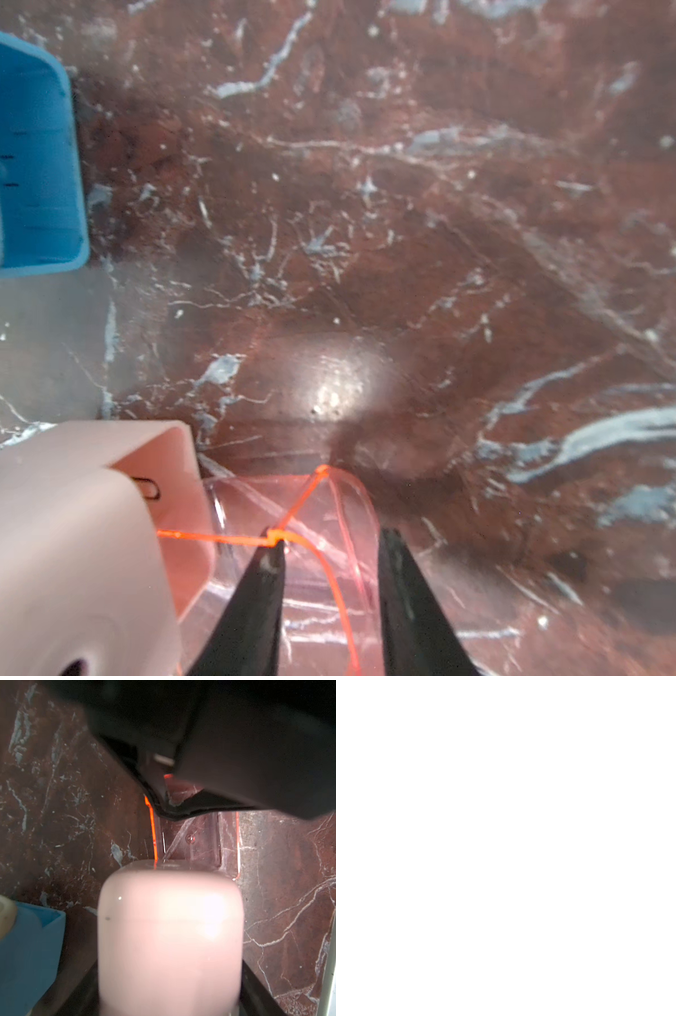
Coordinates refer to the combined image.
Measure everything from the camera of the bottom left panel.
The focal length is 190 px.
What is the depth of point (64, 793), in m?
0.142
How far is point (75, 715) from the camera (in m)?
0.141
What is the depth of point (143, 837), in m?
0.142
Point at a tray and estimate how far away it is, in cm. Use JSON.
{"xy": [197, 839], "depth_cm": 14.2}
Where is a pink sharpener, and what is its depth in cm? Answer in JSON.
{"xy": [170, 929], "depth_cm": 6.1}
